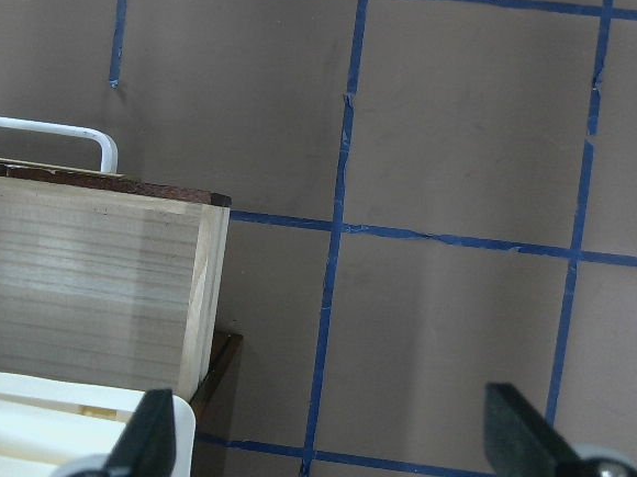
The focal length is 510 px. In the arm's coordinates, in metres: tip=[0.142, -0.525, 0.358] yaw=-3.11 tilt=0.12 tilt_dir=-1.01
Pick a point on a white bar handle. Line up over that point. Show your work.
White bar handle: pixel (108, 163)
Going straight down, the gripper lands at: (323, 274)
Error right in the image ~ -0.156 m
Error up in the image ~ 0.101 m
Image right, in the arm's axes = (cos(yaw), sin(yaw)) = (cos(-3.11), sin(-3.11)) = (-1.000, -0.032)
Image up, in the arm's axes = (-sin(yaw), cos(yaw)) = (0.032, -1.000)
Move = error right * image right + error up * image up = -0.156 * (-1.000, -0.032) + 0.101 * (0.032, -1.000) = (0.159, -0.096) m
New position = tip + move = (0.142, -0.525) + (0.159, -0.096) = (0.301, -0.621) m
Distance to move = sqrt(0.159**2 + (-0.096)**2) = 0.186 m
Lined up to begin with (within 0.02 m)? 0.186 >= 0.02, so no
